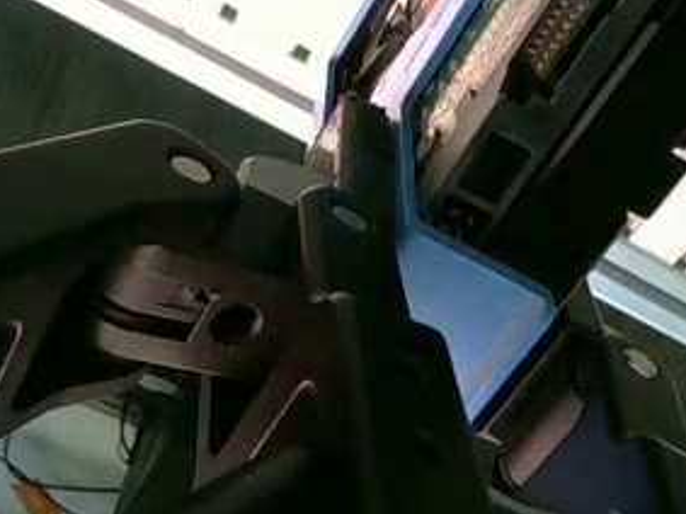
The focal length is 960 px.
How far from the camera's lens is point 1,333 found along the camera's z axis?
0.09 m

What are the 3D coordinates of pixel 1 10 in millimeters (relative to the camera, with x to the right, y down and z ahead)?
(-453, -326, 1292)

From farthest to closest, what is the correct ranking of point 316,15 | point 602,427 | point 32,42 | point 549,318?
point 32,42 > point 316,15 > point 549,318 > point 602,427

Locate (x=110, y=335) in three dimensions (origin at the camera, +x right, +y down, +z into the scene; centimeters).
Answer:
(-2.6, 0.9, 10.7)

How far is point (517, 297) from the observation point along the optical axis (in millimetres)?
135

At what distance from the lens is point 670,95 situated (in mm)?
126

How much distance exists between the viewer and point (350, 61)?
0.772 ft

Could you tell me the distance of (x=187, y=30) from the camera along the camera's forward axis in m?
0.47

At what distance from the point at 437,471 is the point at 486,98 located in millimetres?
66

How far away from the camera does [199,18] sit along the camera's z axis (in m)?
0.47

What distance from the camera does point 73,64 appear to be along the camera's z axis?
52.07 inches

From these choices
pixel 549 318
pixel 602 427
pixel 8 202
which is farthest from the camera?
pixel 549 318

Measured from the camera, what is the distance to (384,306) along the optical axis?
0.345 ft

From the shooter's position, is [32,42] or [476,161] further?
[32,42]

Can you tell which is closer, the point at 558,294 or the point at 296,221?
the point at 296,221

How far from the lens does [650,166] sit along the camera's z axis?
5.15 inches

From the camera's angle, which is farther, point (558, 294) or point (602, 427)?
point (558, 294)

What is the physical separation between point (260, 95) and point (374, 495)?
1.390ft

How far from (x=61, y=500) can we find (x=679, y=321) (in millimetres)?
1245

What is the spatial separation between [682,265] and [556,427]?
1.402ft

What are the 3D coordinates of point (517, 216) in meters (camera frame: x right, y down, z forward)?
(0.025, -0.006, 0.138)
